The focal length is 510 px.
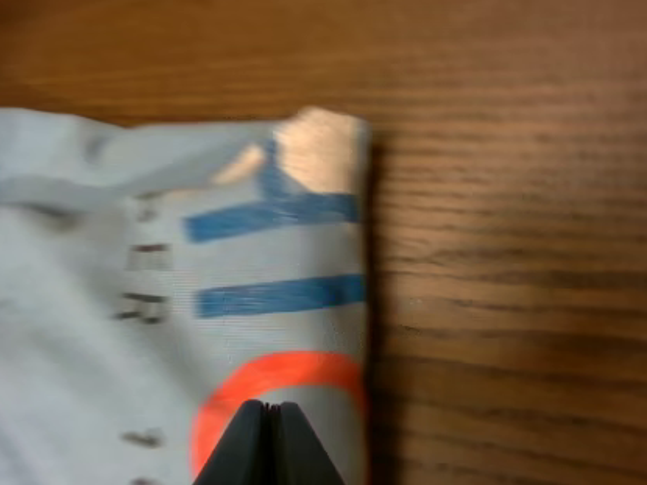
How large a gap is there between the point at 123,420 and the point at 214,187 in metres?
0.073

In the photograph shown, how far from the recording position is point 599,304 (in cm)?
13.5

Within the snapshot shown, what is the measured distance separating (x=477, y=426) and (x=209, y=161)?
0.113 meters

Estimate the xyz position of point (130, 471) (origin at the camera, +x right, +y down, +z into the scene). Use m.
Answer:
(-0.056, 0.066, 0.140)

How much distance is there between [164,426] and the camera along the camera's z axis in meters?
0.136

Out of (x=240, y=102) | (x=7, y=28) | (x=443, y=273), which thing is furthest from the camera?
(x=7, y=28)

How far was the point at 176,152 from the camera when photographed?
0.549 feet

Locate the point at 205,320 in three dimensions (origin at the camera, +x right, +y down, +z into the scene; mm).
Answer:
(-32, 21, 135)

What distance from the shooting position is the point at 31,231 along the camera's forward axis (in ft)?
0.550

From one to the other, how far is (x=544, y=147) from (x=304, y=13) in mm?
83

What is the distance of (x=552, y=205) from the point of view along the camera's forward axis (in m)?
0.139

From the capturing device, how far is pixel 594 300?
0.445 feet

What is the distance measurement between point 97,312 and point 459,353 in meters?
0.108

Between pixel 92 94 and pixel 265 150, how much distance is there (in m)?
0.095

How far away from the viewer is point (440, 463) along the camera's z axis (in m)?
0.148

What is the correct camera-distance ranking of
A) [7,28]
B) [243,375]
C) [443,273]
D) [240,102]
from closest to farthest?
[243,375]
[443,273]
[240,102]
[7,28]

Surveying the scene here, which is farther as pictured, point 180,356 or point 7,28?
point 7,28

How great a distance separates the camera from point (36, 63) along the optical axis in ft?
0.669

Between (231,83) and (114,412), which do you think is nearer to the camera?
(114,412)

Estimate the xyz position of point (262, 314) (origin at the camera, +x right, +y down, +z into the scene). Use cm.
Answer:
(-1.6, 1.9, 13.0)

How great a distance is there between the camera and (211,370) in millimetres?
132
